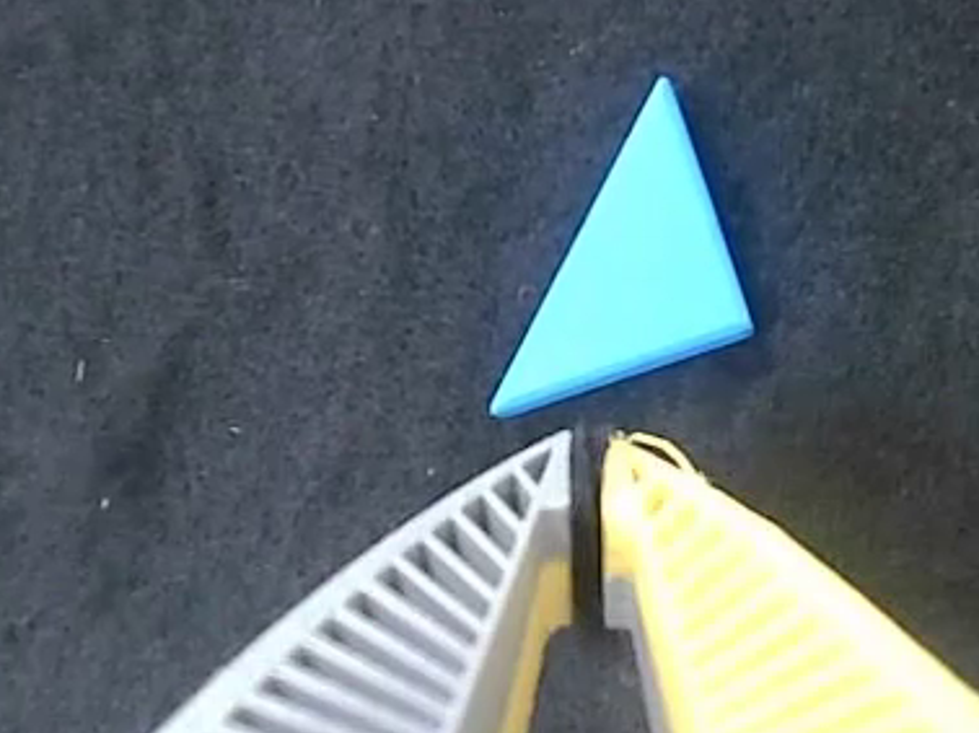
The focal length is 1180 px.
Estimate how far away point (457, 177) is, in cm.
15.6
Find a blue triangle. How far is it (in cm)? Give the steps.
Position in the image: (628, 260)
Endpoints: (573, 243), (750, 334)
Apparent size = √((750 - 573)² + (334 - 243)²) = 199 px
Real size ≈ 2.4 cm
Distance from the camera = focal length × real size / apparent size = 1180 × 2.4 / 199 = 14.2 cm
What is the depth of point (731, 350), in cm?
14.5
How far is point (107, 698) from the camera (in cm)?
15.3
